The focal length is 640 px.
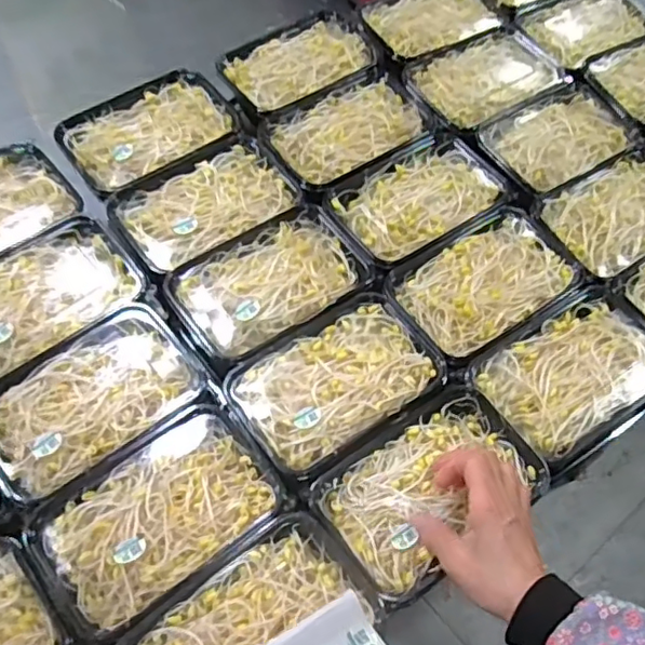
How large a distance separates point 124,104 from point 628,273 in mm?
582

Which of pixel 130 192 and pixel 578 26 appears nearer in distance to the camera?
pixel 130 192

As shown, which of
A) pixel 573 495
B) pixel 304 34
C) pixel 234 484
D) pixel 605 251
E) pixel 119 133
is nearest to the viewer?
pixel 234 484

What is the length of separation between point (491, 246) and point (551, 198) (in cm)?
10.6

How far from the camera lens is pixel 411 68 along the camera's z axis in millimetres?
801

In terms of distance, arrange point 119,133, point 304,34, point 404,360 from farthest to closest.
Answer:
point 304,34 > point 119,133 > point 404,360

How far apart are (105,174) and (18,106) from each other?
0.347 metres

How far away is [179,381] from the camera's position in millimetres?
572

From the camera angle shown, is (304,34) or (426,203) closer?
(426,203)

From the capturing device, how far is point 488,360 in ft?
1.917

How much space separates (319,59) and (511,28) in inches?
10.11

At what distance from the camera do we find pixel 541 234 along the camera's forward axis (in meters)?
0.662

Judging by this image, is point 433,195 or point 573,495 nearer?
point 433,195

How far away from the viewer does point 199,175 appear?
0.715 metres

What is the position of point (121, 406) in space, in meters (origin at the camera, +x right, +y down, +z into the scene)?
(-0.170, 0.075, 0.558)

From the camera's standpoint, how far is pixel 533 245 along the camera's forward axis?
65.4 cm

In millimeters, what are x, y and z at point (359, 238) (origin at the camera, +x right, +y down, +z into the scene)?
(40, -83, 668)

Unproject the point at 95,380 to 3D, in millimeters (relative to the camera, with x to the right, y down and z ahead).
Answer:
(-196, 54, 572)

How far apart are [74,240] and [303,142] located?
26.5cm

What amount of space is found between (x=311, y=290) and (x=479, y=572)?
0.311 meters

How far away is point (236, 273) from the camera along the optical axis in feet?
2.092

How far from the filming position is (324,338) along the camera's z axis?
0.600 metres

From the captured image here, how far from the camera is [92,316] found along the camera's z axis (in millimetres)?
615
